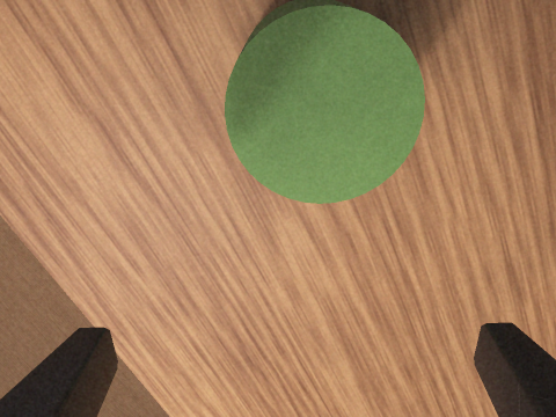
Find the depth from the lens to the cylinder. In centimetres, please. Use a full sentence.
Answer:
From the viewpoint of this photo, the cylinder is 13.2 cm away.
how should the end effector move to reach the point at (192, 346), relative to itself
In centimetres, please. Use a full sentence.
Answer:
Your fingertips get to the point at (192, 346) if you move the hand 5.6 cm to the left, 11.4 cm down and 11.4 cm forward.
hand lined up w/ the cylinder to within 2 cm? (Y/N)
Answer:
N
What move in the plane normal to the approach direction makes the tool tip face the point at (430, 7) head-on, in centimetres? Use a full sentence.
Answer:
For a straight-on approach to the point at (430, 7), shift the end effector 5.3 cm to the right and 6.2 cm up.
